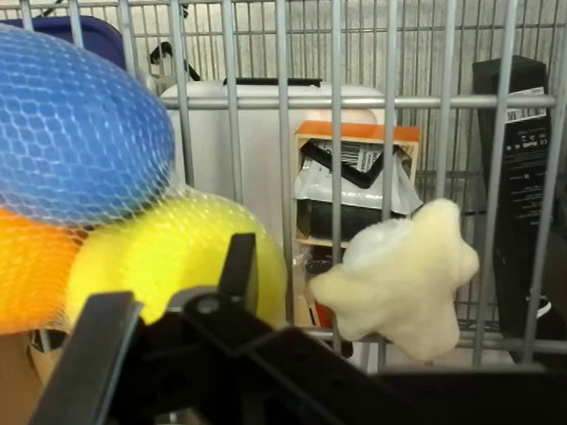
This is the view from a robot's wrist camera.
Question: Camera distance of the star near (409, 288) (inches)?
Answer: around 7.3 inches

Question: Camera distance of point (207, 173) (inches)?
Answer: around 26.7 inches

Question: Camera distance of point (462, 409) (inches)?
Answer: around 3.4 inches

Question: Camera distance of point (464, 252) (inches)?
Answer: around 7.6 inches

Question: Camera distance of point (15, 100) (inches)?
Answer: around 6.3 inches

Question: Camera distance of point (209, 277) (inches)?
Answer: around 7.1 inches

